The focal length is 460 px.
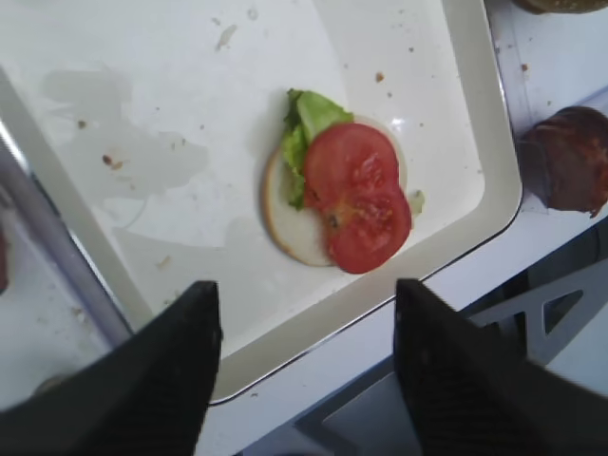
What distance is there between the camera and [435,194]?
1.025ft

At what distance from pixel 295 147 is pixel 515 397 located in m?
0.187

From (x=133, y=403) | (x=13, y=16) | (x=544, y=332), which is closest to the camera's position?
(x=133, y=403)

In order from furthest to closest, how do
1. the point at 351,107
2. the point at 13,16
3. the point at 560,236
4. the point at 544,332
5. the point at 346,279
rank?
1. the point at 544,332
2. the point at 560,236
3. the point at 346,279
4. the point at 351,107
5. the point at 13,16

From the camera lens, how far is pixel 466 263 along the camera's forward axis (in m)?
0.341

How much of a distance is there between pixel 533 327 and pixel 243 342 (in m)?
0.311

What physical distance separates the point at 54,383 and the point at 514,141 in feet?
0.973

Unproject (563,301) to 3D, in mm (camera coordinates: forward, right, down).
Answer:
(467, 257, 95)

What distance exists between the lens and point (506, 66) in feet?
1.020

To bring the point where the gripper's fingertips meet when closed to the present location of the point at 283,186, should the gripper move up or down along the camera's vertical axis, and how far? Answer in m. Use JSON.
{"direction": "up", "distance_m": 0.038}

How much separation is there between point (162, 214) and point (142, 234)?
0.047 ft

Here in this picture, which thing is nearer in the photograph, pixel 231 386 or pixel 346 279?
pixel 231 386

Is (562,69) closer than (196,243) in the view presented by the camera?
No

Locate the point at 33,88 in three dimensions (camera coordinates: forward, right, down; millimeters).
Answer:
(210, -121, -52)

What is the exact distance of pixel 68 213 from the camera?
22.7cm

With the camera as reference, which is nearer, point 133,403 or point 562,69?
point 133,403

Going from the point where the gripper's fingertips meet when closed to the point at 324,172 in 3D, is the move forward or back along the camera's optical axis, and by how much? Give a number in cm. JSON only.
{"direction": "forward", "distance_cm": 12.0}

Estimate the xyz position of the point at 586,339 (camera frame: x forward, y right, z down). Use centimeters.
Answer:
(42.2, 25.3, 12.0)

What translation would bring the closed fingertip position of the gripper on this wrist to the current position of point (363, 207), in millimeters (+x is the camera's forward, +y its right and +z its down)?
(140, 32, -27)

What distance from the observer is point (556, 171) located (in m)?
0.297

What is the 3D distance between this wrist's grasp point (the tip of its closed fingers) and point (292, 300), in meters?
0.170

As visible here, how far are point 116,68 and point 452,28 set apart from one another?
0.637 feet

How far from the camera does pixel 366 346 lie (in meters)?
0.323

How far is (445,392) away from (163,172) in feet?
0.625

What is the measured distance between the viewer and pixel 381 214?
267 mm

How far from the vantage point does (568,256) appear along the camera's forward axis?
1.439ft

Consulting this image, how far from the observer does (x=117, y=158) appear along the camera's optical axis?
0.230 meters
